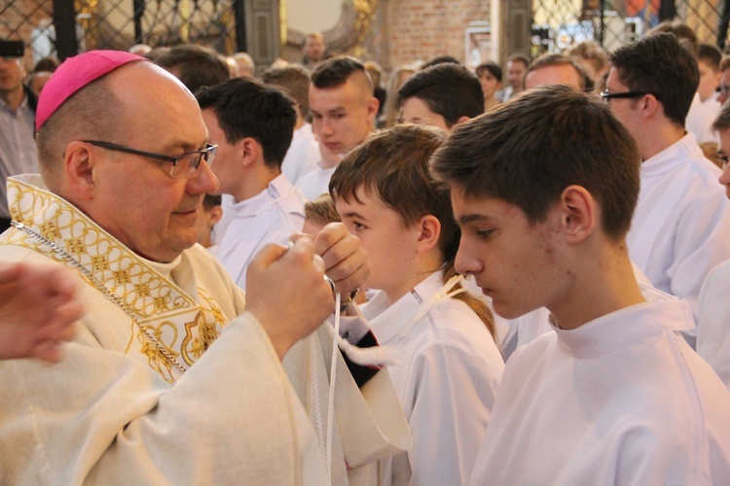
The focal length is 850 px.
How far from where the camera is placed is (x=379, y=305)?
98.0 inches

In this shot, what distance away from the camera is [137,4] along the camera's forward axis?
956cm

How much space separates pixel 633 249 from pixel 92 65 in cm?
255

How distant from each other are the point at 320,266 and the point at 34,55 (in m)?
13.1

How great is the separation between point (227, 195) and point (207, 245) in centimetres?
38

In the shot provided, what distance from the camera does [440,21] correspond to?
50.3 feet

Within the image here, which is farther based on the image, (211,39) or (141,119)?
(211,39)

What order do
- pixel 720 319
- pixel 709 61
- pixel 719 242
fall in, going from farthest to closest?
1. pixel 709 61
2. pixel 719 242
3. pixel 720 319

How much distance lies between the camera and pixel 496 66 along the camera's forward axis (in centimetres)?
891

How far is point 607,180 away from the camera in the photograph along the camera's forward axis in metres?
1.64

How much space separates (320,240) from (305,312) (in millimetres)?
246

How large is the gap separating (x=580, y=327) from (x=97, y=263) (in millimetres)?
971

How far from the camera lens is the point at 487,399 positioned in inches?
81.8

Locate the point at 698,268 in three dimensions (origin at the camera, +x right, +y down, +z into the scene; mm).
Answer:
(1329, 103, 3402)

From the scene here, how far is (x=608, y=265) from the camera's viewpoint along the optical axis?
1640 millimetres

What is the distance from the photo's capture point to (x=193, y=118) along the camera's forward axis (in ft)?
6.01

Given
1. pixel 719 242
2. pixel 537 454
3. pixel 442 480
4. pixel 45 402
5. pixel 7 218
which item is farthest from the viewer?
pixel 7 218

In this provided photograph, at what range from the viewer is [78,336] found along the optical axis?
5.11 feet

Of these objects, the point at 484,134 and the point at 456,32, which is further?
the point at 456,32

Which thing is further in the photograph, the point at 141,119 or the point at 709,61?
the point at 709,61

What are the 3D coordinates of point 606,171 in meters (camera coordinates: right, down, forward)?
(0.47, -0.14, 1.64)

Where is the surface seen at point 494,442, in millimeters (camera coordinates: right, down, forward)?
(275, 424, 1809)

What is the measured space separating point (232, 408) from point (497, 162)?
0.70 metres
